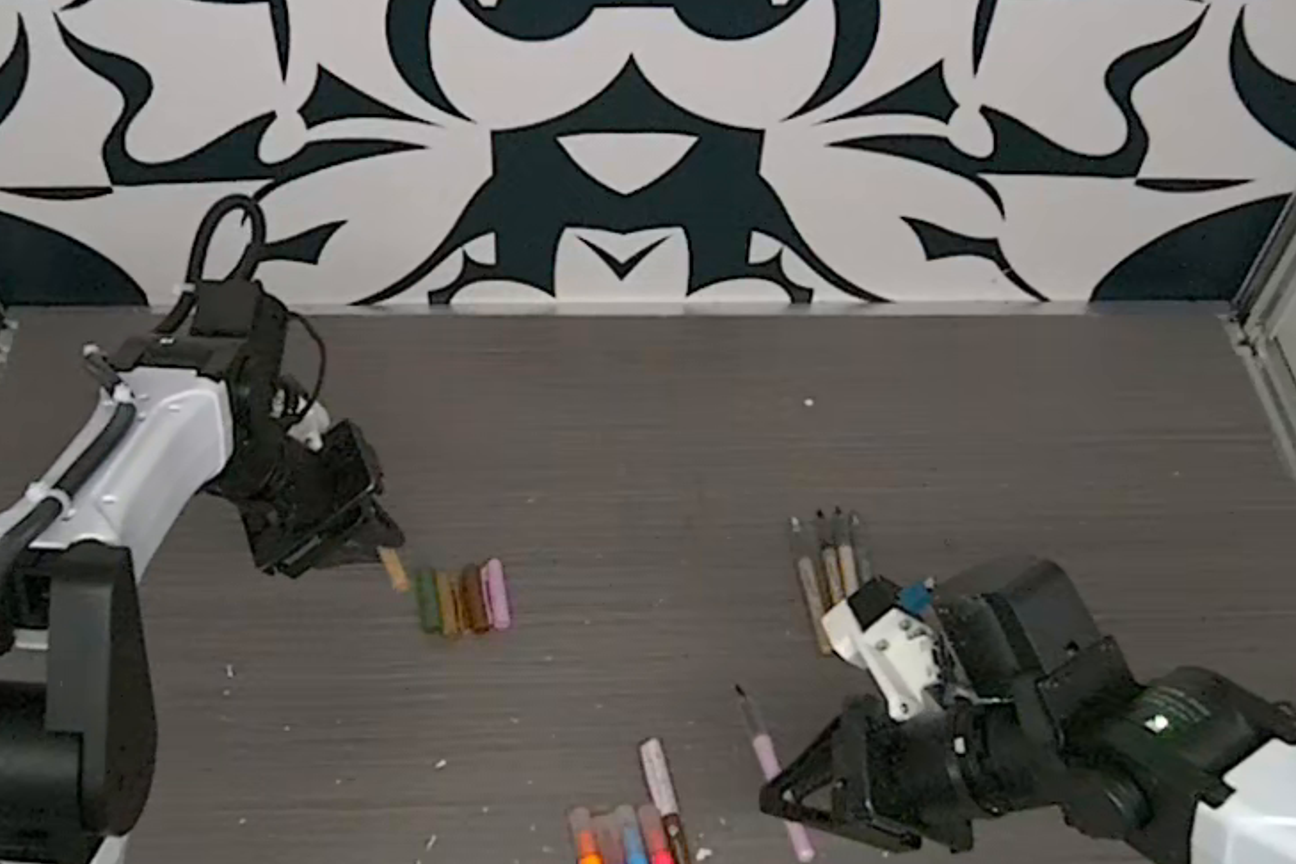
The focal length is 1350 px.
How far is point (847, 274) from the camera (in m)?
1.256
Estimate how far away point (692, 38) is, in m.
1.068
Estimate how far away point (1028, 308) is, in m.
1.270
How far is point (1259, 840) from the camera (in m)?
0.535
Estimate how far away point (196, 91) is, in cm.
110.1
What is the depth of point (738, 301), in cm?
126.7
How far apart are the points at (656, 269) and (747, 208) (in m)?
0.108
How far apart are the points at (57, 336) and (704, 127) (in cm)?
61.4
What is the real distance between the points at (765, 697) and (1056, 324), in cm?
52.2
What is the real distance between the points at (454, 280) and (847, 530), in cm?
43.5
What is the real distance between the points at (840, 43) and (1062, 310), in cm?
36.8
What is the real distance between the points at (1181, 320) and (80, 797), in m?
1.070
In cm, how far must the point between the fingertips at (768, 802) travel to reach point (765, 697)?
20.0
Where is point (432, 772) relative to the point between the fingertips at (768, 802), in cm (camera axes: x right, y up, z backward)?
-21.2, -2.3, -17.0
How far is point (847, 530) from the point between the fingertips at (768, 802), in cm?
33.6
